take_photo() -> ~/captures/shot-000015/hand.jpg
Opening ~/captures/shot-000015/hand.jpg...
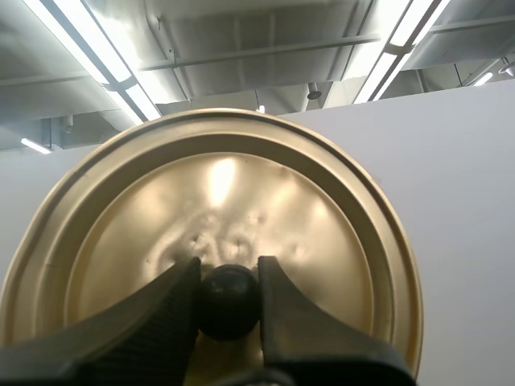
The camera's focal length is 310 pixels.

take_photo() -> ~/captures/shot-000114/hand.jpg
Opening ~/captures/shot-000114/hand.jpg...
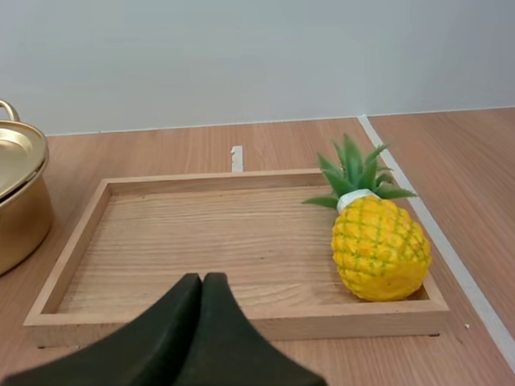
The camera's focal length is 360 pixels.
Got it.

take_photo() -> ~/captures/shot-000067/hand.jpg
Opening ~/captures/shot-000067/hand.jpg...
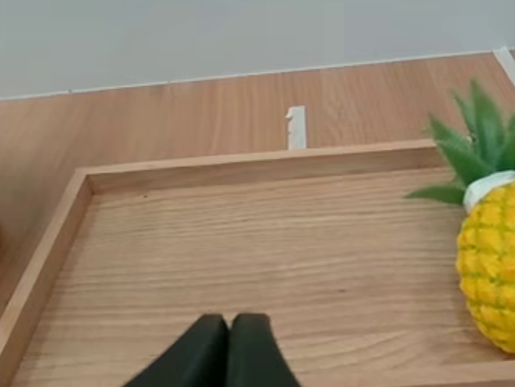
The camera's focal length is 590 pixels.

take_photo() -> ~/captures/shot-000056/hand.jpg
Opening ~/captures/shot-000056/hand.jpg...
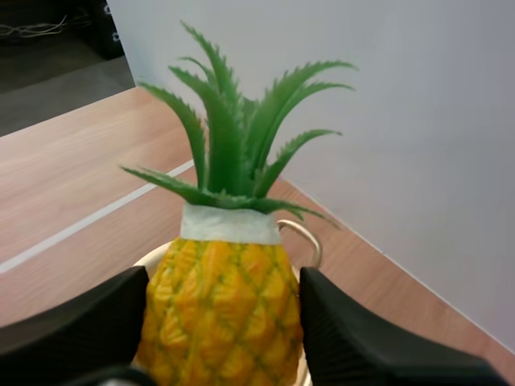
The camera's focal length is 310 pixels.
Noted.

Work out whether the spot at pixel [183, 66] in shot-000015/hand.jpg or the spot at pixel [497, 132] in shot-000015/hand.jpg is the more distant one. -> The spot at pixel [183, 66] in shot-000015/hand.jpg lies farther out.
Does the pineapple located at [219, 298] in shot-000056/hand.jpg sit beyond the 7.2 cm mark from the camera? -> Yep
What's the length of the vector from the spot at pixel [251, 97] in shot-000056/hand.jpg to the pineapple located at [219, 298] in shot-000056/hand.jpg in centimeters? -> About 33.2 cm.
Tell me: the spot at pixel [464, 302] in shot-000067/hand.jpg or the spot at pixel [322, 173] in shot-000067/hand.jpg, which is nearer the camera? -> The spot at pixel [464, 302] in shot-000067/hand.jpg sits closer.
